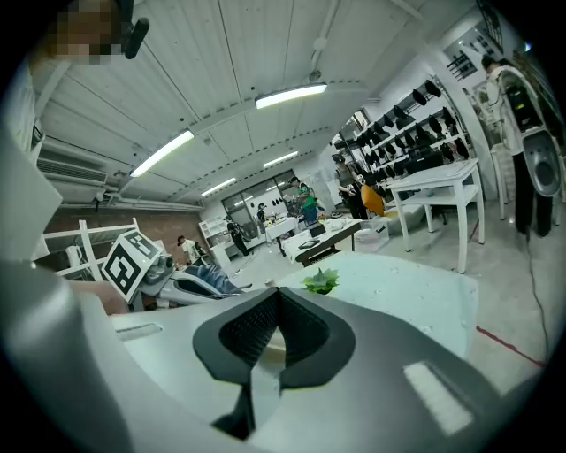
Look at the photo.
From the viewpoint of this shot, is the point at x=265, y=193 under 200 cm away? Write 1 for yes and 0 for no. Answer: 0
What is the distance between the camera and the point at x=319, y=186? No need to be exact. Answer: The z-distance from the camera to the point at x=319, y=186 is 488 cm.
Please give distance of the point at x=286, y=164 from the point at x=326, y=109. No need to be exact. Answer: The segment joining the point at x=286, y=164 and the point at x=326, y=109 has a length of 242 cm.
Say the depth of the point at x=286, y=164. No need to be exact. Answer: The scene depth at the point at x=286, y=164 is 474 cm.
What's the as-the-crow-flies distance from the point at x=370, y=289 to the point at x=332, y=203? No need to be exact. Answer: Between the point at x=370, y=289 and the point at x=332, y=203, the distance is 505 cm.
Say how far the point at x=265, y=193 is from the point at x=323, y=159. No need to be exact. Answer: Going straight from the point at x=265, y=193 to the point at x=323, y=159 covers 265 cm.
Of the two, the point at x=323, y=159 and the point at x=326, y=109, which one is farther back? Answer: In terms of distance to the camera, between the point at x=323, y=159 and the point at x=326, y=109 the larger belongs to the point at x=323, y=159.
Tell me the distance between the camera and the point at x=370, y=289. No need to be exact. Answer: The point at x=370, y=289 appears at a camera distance of 29 cm.
